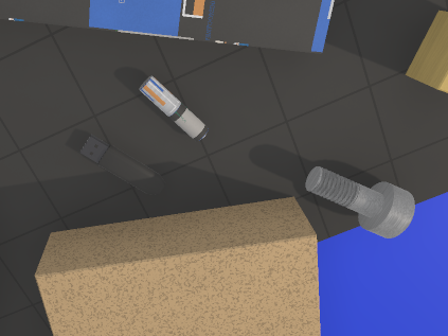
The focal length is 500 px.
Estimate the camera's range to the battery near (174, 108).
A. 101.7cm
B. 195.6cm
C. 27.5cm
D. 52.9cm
C. 27.5cm
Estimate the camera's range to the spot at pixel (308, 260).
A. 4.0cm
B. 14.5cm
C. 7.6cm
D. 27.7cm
D. 27.7cm
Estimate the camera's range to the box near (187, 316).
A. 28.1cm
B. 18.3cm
A. 28.1cm
